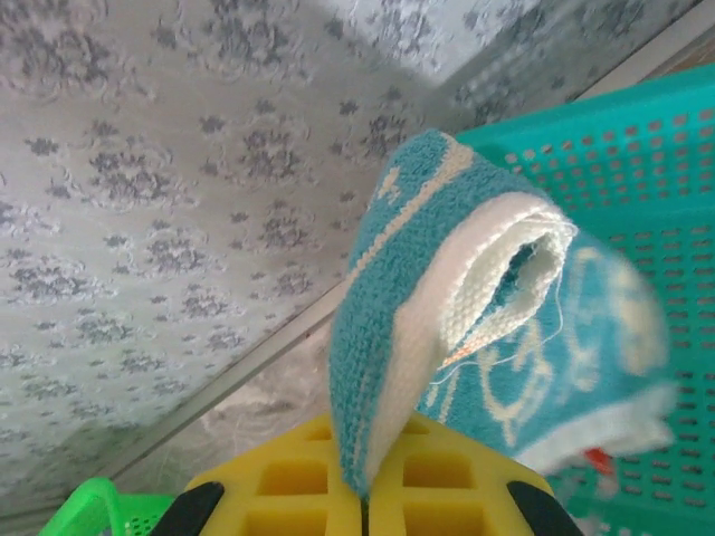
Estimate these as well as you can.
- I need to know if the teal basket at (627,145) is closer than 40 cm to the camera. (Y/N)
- Y
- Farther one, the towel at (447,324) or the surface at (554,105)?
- The surface at (554,105) is the more distant one.
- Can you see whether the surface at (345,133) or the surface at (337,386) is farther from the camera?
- The surface at (345,133), it's more distant.
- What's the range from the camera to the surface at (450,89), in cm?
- Close to 30.1 cm.
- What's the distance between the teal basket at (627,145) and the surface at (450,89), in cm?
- Roughly 11.9 cm.
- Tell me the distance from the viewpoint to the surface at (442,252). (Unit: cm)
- The camera is 6.9 cm from the surface at (442,252).
